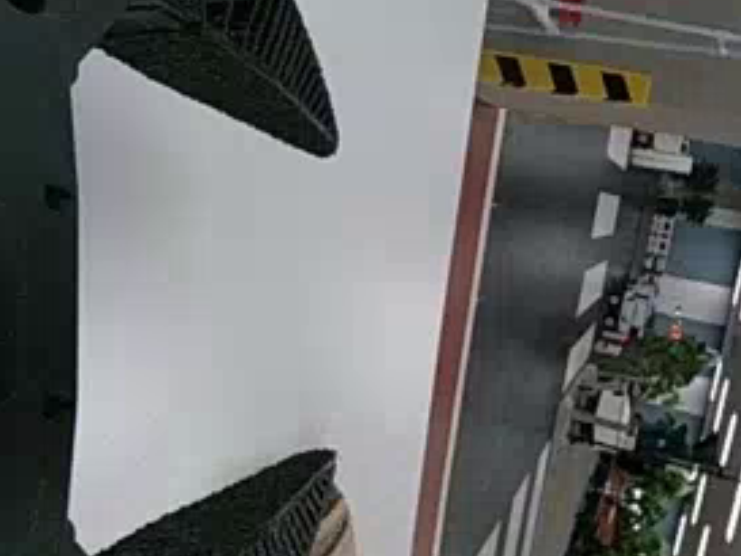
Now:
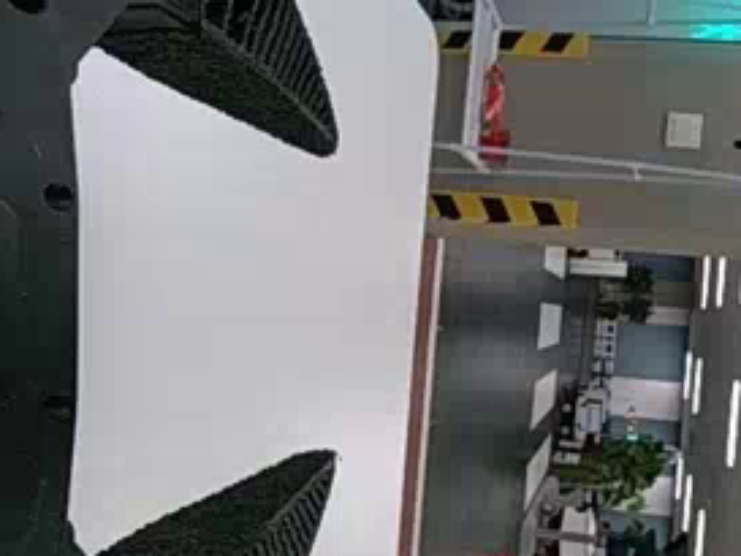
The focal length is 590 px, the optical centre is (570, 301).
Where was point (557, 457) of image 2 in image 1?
[599, 346]
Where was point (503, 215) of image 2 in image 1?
[570, 86]
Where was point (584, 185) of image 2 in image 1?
[663, 58]
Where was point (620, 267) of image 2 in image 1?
[685, 162]
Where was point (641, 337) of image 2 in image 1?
[697, 238]
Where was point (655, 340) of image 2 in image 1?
[711, 242]
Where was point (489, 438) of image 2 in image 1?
[535, 320]
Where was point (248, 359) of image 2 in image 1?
[243, 166]
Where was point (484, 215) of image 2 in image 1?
[550, 84]
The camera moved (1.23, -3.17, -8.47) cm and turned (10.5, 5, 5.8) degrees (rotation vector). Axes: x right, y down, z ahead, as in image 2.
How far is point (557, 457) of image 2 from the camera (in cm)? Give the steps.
Match in image 1: (599, 346)
Lens distortion: small
Corrected for the turn = (599, 346) rotated by (-10.5, -5, -5.8) degrees = (558, 457)
Shift in x = 558 − 557 = 1 px, too small to triangulate
Depth ≈ 901.3 cm
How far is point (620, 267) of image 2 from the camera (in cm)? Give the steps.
Match in image 1: (685, 162)
Lens distortion: small
Corrected for the turn = (685, 162) rotated by (-10.5, -5, -5.8) degrees = (621, 266)
Shift in x = 621 − 620 = 1 px, too small to triangulate
Depth ≈ 920.4 cm
